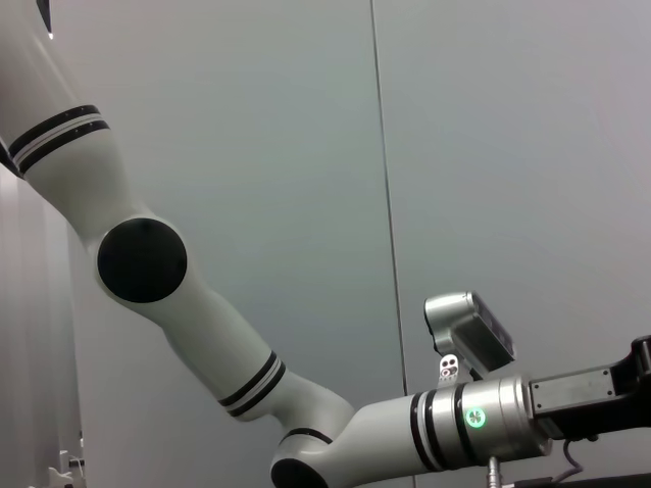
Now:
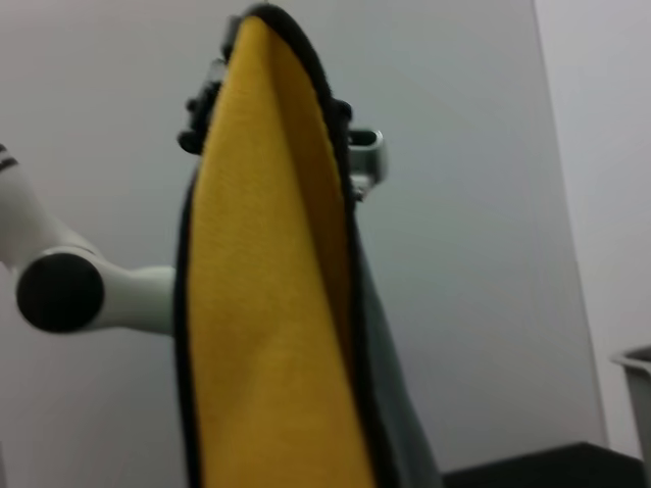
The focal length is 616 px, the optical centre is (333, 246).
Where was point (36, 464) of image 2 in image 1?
[110, 421]
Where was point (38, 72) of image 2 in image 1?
[140, 36]
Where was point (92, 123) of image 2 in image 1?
[188, 89]
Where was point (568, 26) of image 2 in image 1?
out of view
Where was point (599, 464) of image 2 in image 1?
out of view
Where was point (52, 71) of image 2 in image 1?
[153, 36]
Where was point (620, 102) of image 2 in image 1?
out of view
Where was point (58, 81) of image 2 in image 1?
[159, 46]
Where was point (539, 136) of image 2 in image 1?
out of view
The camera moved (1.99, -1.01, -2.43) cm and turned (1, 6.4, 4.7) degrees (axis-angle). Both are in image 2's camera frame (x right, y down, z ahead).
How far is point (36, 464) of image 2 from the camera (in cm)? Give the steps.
Match in image 1: (110, 421)
Lens distortion: small
Without the rotation = (110, 421) rotated by (-1, -6.4, -4.7) degrees = (44, 463)
Parallax in x = 44 − 36 = 8 px, too small to triangulate
Depth ≈ 76.4 cm
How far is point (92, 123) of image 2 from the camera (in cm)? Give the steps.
Match in image 1: (188, 89)
Lens distortion: small
Without the rotation = (188, 89) rotated by (-1, -6.4, -4.7) degrees = (101, 111)
Parallax in y = 111 − 123 = -12 px
Pixels from centre = 111 − 246 = -135 px
Depth = (focal length × move down − pixels from centre × move ahead) / parallax = (616 × (-1.01) − (-135) × (-2.43)) / (-12) = (-622.16 − 328.05) / (-12) = -950.21 / (-12) = 79.2 cm
